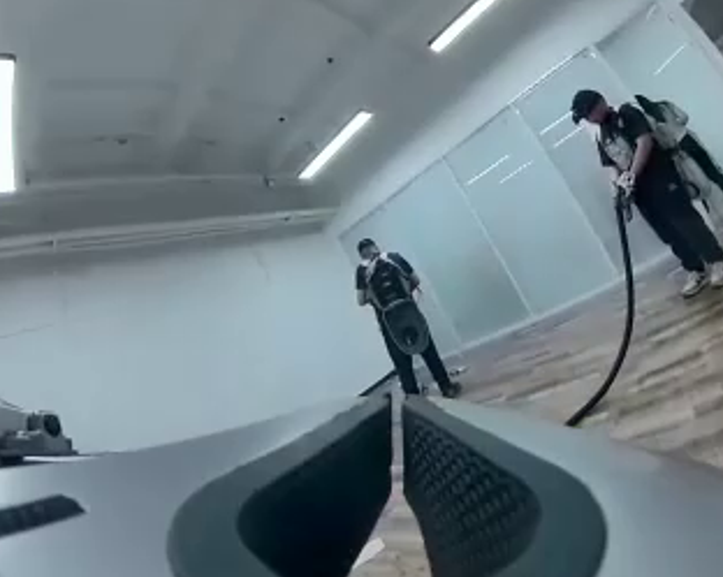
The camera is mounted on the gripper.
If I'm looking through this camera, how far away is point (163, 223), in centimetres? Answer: 355.7 cm
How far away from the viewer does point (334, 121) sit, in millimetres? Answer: 4597 mm
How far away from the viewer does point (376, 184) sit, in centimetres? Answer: 504.2 cm
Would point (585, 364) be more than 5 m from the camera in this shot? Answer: no
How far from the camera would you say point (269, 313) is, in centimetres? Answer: 470.7 cm
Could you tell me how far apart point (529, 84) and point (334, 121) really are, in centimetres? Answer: 265.9 cm
